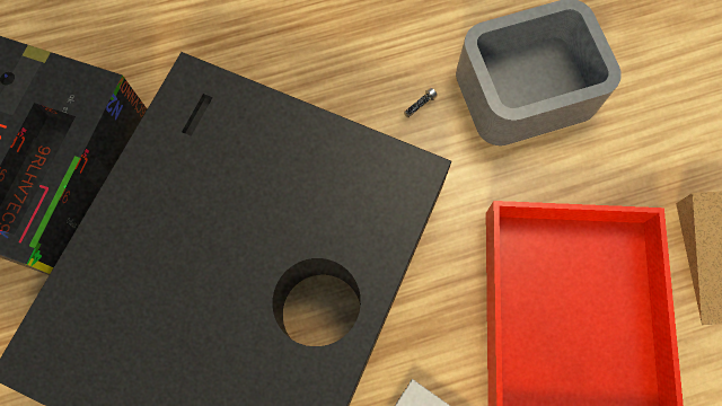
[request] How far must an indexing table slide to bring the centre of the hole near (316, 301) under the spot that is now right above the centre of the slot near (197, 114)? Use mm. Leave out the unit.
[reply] 126
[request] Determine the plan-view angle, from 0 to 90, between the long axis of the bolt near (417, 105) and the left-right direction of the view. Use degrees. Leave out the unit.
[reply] 41
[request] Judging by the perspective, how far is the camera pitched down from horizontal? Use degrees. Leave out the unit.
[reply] 73
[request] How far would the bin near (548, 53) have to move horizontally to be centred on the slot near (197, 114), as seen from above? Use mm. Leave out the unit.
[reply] 204
